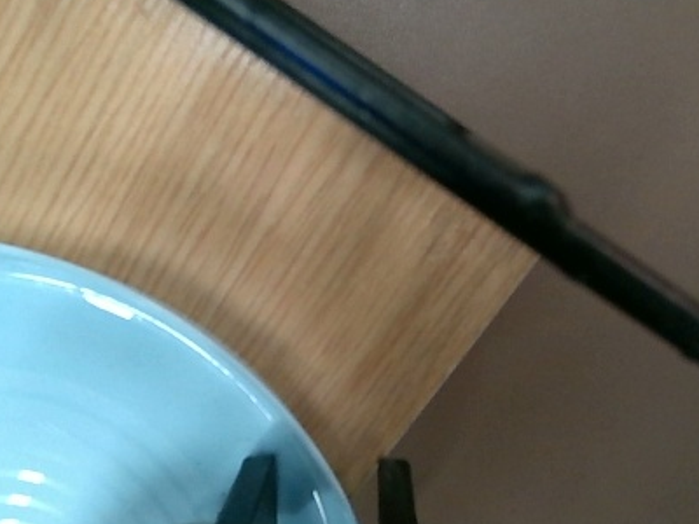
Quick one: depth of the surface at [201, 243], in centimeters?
Roughly 14.9 cm.
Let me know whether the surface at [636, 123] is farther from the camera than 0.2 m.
Yes.
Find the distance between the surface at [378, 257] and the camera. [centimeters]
Roughly 14.7 cm.
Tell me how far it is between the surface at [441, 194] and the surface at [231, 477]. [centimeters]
Roughly 8.1 cm.
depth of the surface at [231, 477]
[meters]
Roughly 0.158 m.
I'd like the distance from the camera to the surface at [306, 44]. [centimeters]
Roughly 14.1 cm.
